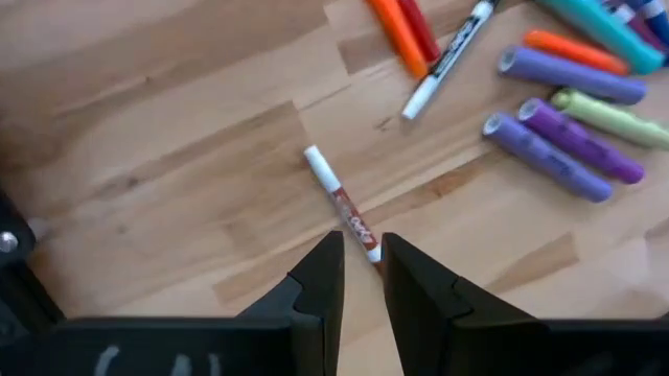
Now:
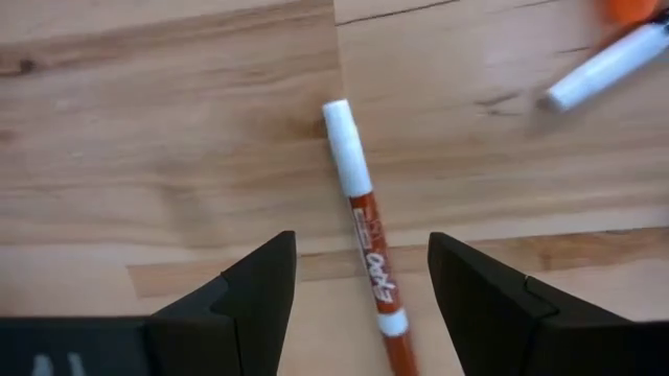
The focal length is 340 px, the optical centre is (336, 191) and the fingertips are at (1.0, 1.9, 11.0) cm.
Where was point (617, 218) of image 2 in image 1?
[457, 160]
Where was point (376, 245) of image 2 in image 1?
[353, 213]
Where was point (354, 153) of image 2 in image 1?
[326, 169]
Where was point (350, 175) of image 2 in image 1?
[328, 181]
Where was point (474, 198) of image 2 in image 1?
[391, 173]
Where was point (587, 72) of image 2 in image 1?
[414, 101]
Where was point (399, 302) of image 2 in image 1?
[376, 241]
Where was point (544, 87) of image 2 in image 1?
[400, 111]
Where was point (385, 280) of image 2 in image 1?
[364, 230]
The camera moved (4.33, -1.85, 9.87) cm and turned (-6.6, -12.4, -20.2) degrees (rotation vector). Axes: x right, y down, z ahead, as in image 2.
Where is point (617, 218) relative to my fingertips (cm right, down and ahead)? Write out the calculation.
Same point in image 1: (457, 160)
Lens distortion: small
With the camera's turn undone = (457, 160) rotated by (6.6, 12.4, 20.2) degrees = (560, 178)
Disparity in x = 560 - 617 = -57 px
Pixels from centre = 560 - 336 = 224 px
Depth = (focal length * move right - pixels from centre * move ahead) / disparity = (340 * 4.33 - 224 * 9.87) / (-57) = (1472.2 - 2210.88) / (-57) = -738.68 / (-57) = 13.0 cm
Right of the camera ~ 10.9 cm
Down from the camera ~ 1.1 cm
From the fingertips = (right, down, depth) - fingertips = (10.9, 1.1, 13.0) - (1.0, 1.9, 11.0) = (9.9, -0.8, 2.0) cm
Would the fingertips close on that exact spot? no
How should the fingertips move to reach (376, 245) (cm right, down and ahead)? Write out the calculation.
Same point in image 1: (353, 213)
Lens distortion: small
With the camera's turn undone = (353, 213) rotated by (6.6, 12.4, 20.2) degrees = (425, 192)
Disparity in y = 192 - 245 = -53 px
Pixels from centre = 192 - 191 = 1 px
Depth = (focal length * move down - pixels from centre * move ahead) / disparity = (340 * (-1.85) - 1 * 9.87) / (-53) = (-629 - 9.87) / (-53) = -638.87 / (-53) = 12.1 cm
Right of the camera = (x - centre x) * depth / focal length = (376 - 336) * 12.1 / 340 = 1.4 cm
Down from the camera = (y - centre y) * depth / focal length = (245 - 191) * 12.1 / 340 = 1.9 cm
From the fingertips = (right, down, depth) - fingertips = (1.4, 1.9, 12.1) - (1.0, 1.9, 11.0) = (0.4, 0.0, 1.1) cm
Would the fingertips close on that exact spot? maybe
